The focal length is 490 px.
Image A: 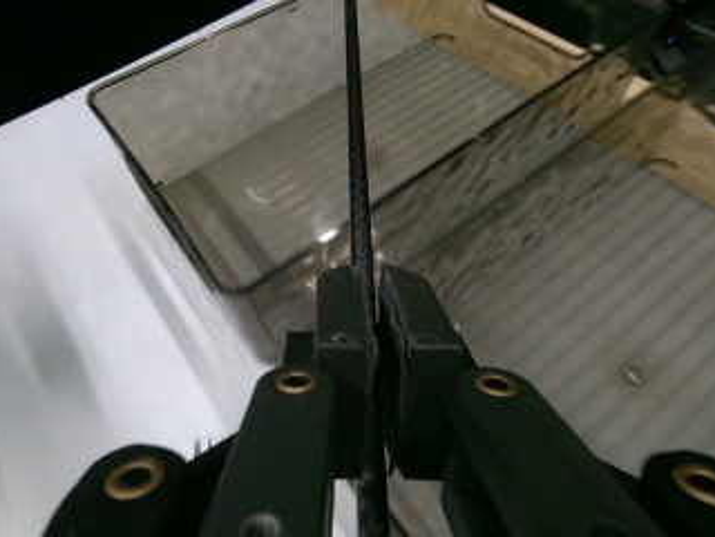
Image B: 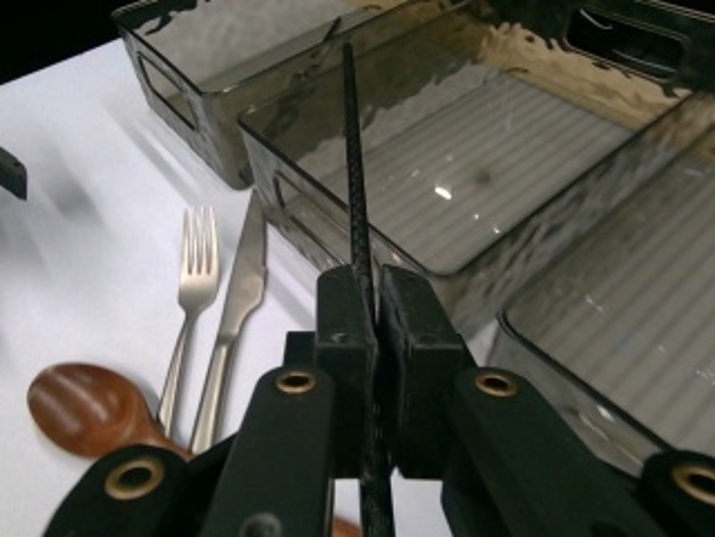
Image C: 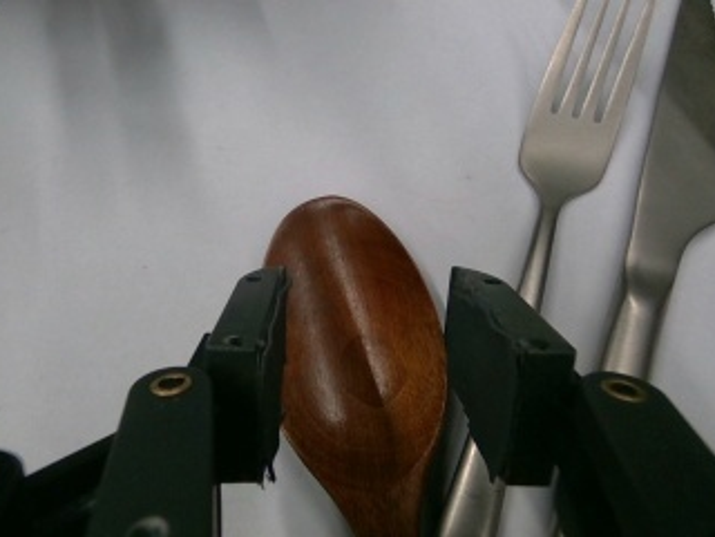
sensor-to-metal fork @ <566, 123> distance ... 143 mm
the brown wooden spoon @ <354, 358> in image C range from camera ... 97 mm
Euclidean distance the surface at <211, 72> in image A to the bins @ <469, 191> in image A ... 164 mm
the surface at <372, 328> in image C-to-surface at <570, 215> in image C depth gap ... 31 mm
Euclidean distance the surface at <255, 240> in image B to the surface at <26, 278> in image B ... 150 mm
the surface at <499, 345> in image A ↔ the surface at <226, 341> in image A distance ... 135 mm
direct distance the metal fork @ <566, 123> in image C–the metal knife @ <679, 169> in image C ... 31 mm
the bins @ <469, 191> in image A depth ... 240 mm
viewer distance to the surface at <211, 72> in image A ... 278 mm
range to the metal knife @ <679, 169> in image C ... 134 mm
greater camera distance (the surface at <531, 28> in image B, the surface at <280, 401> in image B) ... the surface at <531, 28> in image B
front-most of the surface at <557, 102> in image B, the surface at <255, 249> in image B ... the surface at <255, 249> in image B
